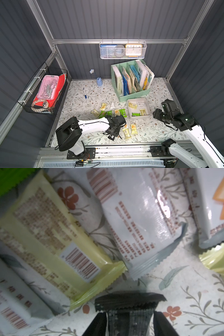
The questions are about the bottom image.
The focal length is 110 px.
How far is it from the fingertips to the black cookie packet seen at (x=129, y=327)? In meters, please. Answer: Roughly 0.008 meters.
